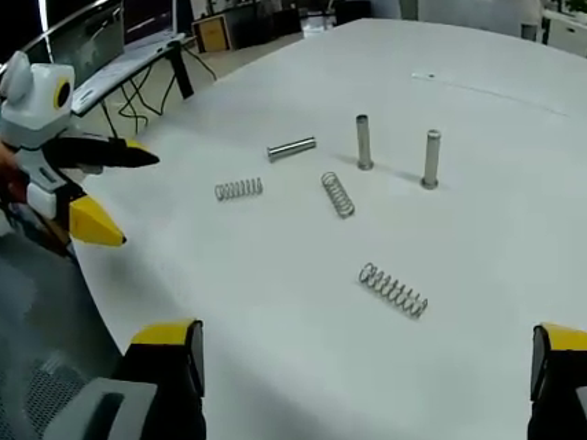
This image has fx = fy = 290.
Given point [162, 303] and point [389, 285], the farther one from the lens is point [162, 303].
Point [330, 389] lies at roughly 16.0 centimeters from the camera.
The photo places point [554, 33] at a depth of 137.1 centimeters.
Given point [149, 323] and point [128, 194], the farther one from the lens is point [128, 194].
Point [410, 257] sits 20.9 centimeters from the camera.
The 3D distance between point [330, 389] and point [410, 257] comes to 11.5 centimeters.
